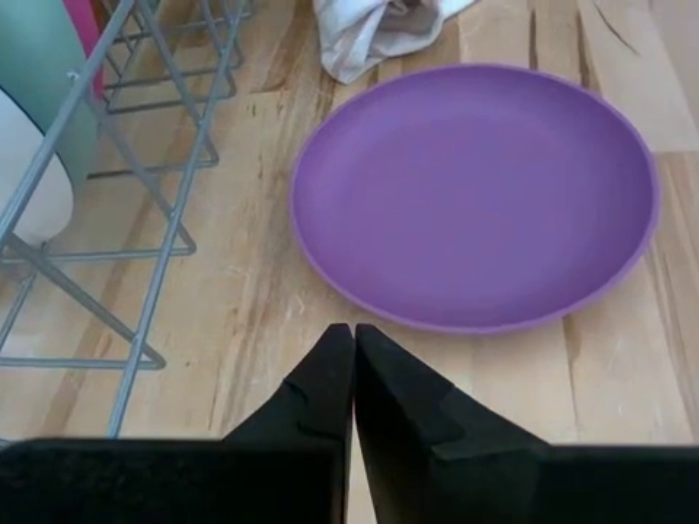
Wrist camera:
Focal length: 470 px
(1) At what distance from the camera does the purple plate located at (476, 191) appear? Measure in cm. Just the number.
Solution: 28.8
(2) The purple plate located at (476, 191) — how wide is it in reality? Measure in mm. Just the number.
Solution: 194
